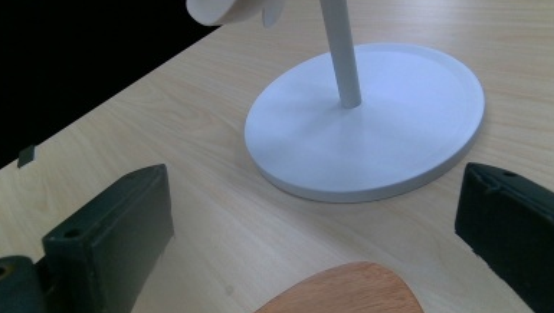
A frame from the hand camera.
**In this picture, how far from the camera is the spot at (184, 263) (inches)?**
roughly 9 inches

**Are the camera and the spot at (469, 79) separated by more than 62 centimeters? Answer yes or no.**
no

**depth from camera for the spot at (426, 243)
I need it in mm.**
roughly 186 millimeters

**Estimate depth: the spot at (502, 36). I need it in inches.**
roughly 12 inches

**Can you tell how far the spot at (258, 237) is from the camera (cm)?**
roughly 23 centimeters

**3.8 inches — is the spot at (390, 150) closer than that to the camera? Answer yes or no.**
no

